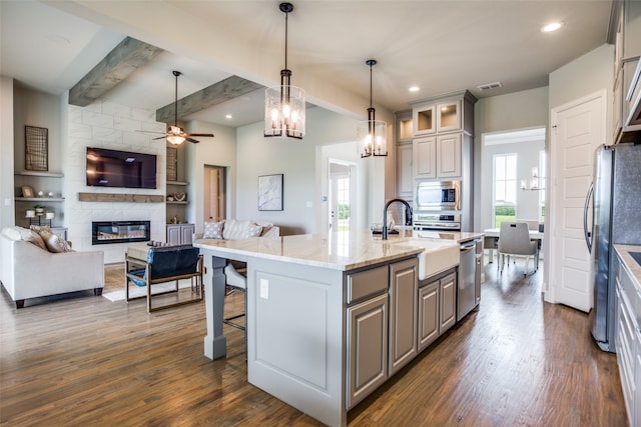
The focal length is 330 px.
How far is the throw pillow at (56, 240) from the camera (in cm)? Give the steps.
Endpoints: (39, 232), (71, 249)
Real span ≈ 43.9 cm
Span in the image = √((71 − 39)² + (249 − 232)²) = 36 px
Distance = focal length × real span / span in the image = 330 × 43.9 / 36 = 402.4 cm
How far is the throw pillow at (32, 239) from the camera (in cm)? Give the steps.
Endpoints: (18, 227), (47, 250)
Real span ≈ 42.3 cm
Span in the image = √((47 − 18)² + (250 − 227)²) = 37 px
Distance = focal length × real span / span in the image = 330 × 42.3 / 37 = 377.3 cm
